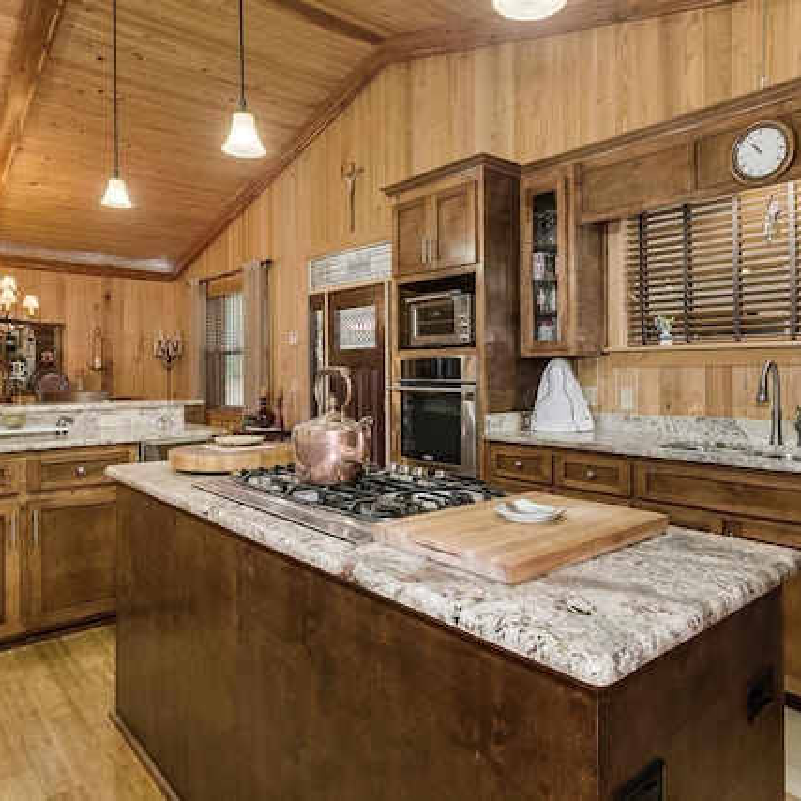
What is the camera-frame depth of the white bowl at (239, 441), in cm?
229.3
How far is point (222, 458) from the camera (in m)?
2.08
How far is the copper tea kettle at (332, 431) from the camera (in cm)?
173.8
